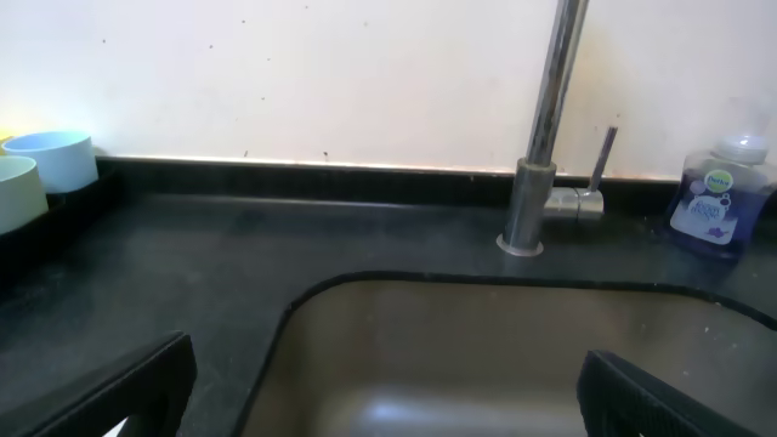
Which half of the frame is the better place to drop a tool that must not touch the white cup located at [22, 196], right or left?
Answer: Right
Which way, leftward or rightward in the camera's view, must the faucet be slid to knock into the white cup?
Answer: Leftward
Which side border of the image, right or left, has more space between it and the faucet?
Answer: Left
